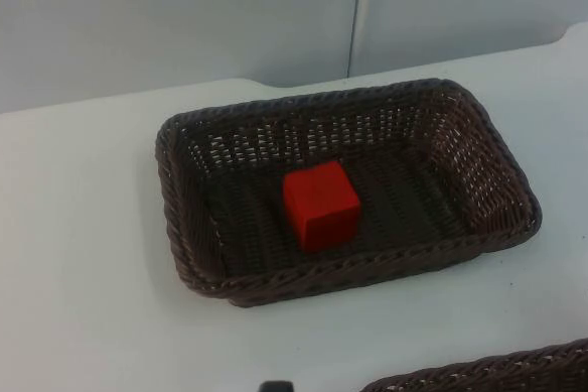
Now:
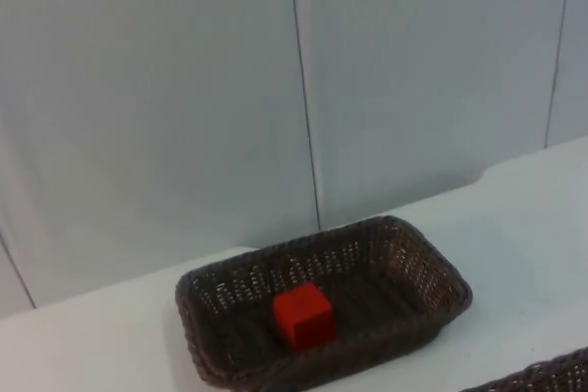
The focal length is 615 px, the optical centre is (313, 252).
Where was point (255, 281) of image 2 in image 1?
[262, 140]
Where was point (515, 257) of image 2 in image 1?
out of view
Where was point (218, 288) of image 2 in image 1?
[214, 142]
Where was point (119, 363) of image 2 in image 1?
[77, 216]
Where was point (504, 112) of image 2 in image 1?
out of view
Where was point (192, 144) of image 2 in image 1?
out of view
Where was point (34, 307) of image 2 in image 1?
out of view
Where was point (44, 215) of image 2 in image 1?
out of view
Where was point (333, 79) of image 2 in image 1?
out of view
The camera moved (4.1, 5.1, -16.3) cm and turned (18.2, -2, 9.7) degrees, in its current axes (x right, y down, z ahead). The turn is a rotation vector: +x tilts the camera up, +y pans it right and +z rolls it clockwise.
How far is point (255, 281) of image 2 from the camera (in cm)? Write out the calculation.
In image 1: (262, 140)
Lens distortion: small
Corrected for the turn = (262, 140) rotated by (-18.2, 2, -9.7) degrees = (282, 345)
Parallax in y = 345 - 281 = 64 px
Pixels from centre = 345 - 252 = 93 px
Depth = (focal length · move down - pixels from centre · move ahead) / parallax = (615 · 5.1 - 93 · (-16.3)) / 64 = (3136.5 - (-1515.9)) / 64 = 4652.4 / 64 = 72.7 cm
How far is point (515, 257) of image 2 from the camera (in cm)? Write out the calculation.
In image 1: out of view, so can't triangulate
Estimated depth ≈ 79.0 cm
